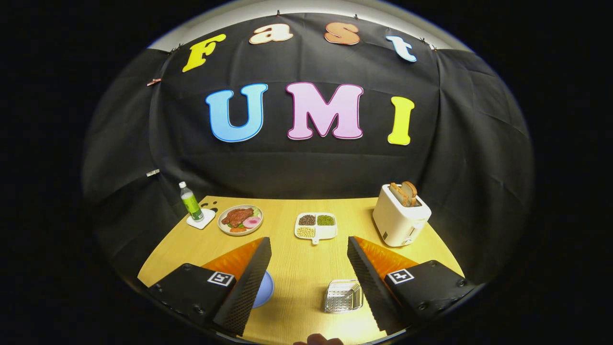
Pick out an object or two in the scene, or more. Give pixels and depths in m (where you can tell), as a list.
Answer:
- blue plate (265, 289): 0.310 m
- desk (297, 268): 0.397 m
- divided dish (316, 225): 0.581 m
- wire cutlery holder (343, 295)

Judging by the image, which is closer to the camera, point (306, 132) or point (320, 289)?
point (320, 289)

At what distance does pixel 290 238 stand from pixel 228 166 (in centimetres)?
54.0

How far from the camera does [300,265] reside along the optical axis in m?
0.410

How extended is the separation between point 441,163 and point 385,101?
1.871 ft

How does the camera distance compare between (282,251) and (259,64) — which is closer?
(282,251)

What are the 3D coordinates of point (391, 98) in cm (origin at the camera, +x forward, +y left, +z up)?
(61.8, -40.6, 46.3)

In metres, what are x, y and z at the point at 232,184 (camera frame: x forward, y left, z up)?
(0.804, 0.437, -0.034)

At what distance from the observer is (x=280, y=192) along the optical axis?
2.720 feet

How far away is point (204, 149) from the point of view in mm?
704

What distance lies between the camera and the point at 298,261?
0.424 meters

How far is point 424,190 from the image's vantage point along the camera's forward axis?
34.63 inches

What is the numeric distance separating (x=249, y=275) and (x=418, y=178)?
1053 millimetres

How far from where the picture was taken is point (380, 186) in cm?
83.5

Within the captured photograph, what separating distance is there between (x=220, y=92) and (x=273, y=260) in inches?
33.77

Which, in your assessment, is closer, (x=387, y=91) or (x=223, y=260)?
(x=223, y=260)

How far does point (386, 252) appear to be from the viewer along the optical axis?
0.335 ft

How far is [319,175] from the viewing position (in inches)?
31.05
